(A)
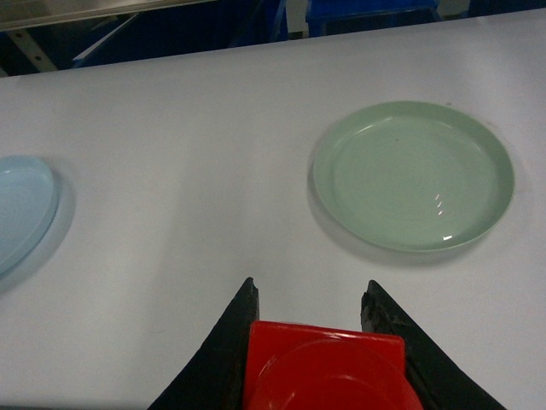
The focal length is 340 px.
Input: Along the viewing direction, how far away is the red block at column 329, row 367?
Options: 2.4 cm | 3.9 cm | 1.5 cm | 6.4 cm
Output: 6.4 cm
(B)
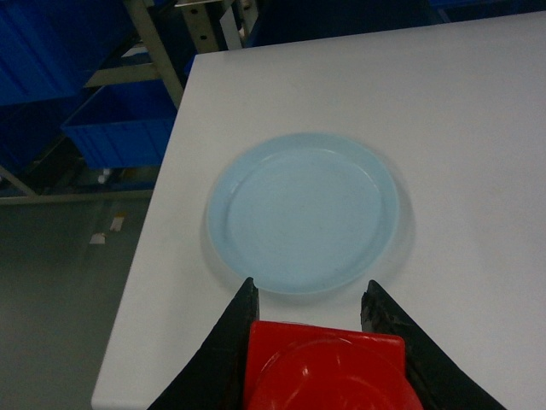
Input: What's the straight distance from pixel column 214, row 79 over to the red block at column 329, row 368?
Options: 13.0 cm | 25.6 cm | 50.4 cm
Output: 50.4 cm
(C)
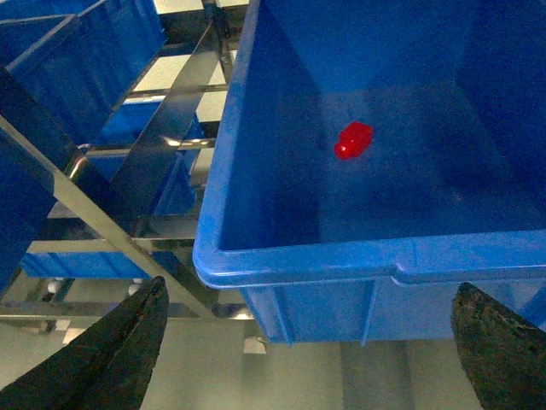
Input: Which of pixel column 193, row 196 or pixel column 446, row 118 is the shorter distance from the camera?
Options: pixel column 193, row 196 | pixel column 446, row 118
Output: pixel column 446, row 118
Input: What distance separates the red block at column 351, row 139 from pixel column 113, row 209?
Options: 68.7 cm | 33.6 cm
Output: 33.6 cm
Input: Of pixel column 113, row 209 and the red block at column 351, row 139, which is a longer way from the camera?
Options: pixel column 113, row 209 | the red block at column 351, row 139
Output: the red block at column 351, row 139
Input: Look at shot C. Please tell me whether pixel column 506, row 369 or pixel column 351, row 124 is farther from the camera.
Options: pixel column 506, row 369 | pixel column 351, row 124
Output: pixel column 351, row 124
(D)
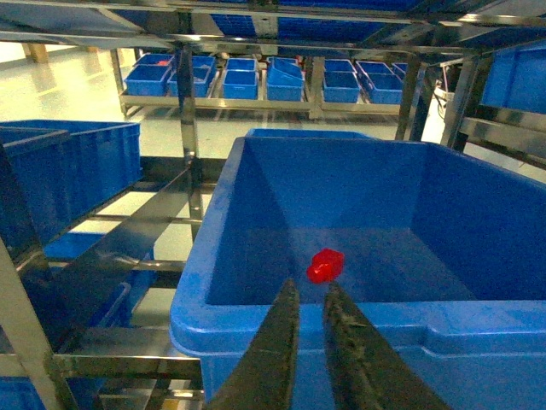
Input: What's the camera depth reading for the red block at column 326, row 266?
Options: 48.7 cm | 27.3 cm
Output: 48.7 cm
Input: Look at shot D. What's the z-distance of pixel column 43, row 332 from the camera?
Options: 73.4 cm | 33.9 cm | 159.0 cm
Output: 33.9 cm
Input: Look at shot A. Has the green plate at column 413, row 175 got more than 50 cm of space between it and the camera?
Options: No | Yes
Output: No
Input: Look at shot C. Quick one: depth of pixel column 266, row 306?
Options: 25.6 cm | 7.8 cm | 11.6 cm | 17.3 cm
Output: 25.6 cm
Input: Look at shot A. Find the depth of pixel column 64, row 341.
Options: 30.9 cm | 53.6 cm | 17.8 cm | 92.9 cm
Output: 30.9 cm
